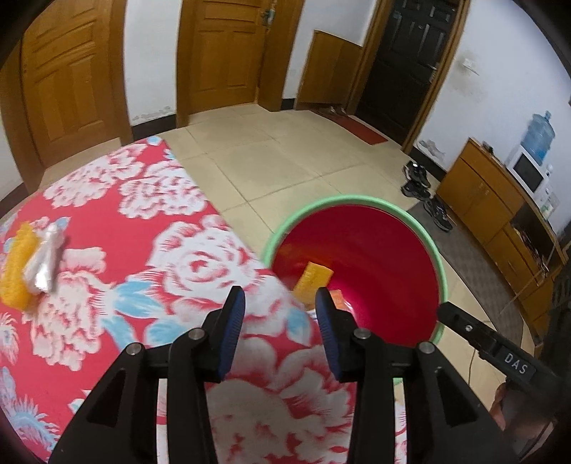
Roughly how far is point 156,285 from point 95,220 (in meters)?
0.120

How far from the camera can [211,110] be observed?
5.484ft

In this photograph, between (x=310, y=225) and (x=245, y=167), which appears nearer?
(x=310, y=225)

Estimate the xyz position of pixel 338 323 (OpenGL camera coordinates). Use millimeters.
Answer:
(24, -37, -87)

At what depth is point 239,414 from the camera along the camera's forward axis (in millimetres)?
104

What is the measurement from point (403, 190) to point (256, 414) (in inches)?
60.23

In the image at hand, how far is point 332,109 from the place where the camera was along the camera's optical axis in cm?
201.7

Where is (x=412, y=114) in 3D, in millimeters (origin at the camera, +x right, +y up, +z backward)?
(1336, 1258, -1716)

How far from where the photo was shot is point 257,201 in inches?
40.72

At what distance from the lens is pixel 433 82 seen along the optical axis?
1278 mm

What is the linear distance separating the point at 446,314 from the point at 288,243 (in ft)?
0.665

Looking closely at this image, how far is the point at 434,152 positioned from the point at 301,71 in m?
1.475

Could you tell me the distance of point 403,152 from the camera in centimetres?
187.6

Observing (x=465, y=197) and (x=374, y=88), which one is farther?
(x=374, y=88)

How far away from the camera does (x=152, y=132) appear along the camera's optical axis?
126.5 centimetres

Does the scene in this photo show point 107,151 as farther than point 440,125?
No

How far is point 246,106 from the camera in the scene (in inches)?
71.52

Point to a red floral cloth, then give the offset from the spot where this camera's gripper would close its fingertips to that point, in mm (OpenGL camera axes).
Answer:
(143,257), offset (-120, 17, -31)

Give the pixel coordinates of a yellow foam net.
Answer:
[16,266]

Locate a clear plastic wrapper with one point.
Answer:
(45, 262)
